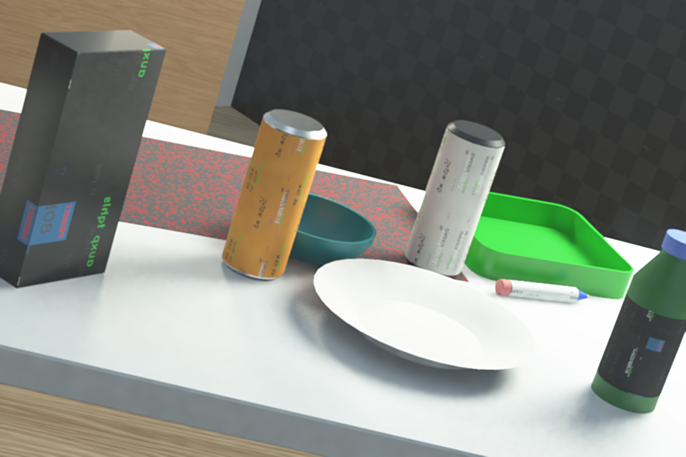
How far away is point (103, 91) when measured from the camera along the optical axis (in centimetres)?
132.6

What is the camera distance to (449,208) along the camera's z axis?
160.5 centimetres

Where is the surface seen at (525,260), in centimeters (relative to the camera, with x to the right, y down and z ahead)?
(16.6, 3.0, 167.0)

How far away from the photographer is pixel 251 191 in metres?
1.48

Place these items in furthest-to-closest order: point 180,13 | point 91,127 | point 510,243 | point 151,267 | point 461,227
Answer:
point 180,13
point 510,243
point 461,227
point 151,267
point 91,127

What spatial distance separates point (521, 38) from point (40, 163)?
10.015 feet

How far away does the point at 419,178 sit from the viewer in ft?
14.84

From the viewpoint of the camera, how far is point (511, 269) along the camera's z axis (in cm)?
166.9

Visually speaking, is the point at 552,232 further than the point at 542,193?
No

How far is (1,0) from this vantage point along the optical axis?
3.01 metres

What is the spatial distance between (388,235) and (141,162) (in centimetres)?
23.7

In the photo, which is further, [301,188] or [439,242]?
[439,242]

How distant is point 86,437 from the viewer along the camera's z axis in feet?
10.06

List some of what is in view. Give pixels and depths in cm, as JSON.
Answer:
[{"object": "can", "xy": [274, 195], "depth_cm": 147.1}, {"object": "box", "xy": [74, 153], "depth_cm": 133.2}]

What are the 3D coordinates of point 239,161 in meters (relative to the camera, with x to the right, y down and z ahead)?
(-0.099, -0.064, 1.764)

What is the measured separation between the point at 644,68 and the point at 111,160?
280.8 centimetres

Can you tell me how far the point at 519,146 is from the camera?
169.03 inches

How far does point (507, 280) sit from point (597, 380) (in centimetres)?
17.5
